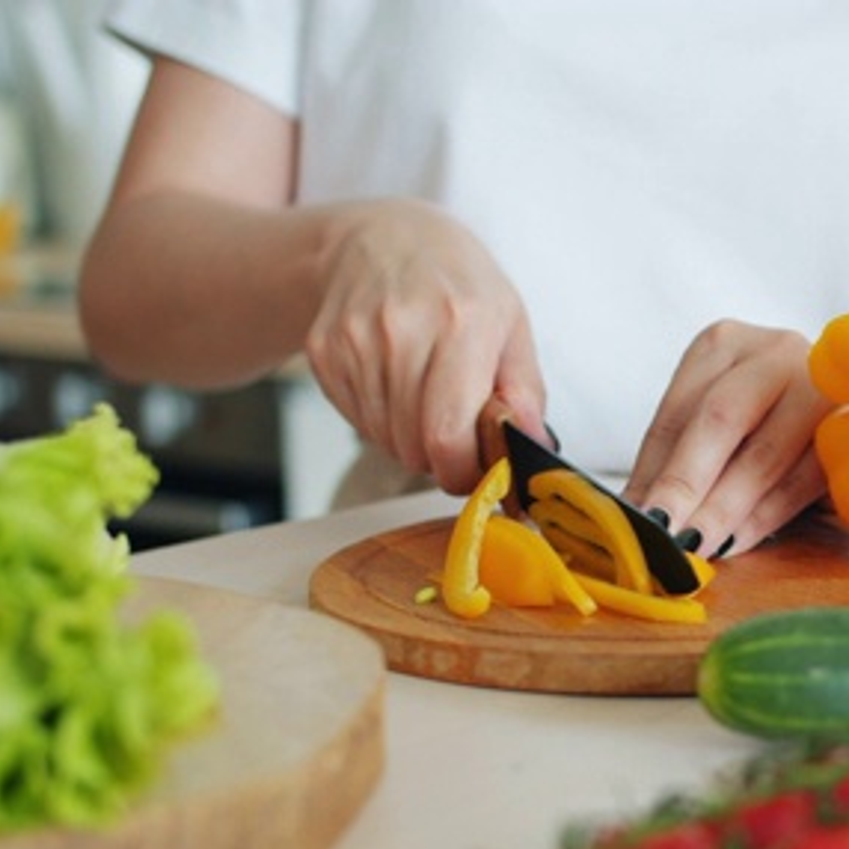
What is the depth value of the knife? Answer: around 1.011 meters
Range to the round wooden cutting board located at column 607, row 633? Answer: around 0.981 meters
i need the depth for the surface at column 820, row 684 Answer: around 0.893 meters
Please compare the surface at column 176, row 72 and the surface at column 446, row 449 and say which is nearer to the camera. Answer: the surface at column 446, row 449
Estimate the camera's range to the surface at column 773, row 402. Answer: around 1.122 meters
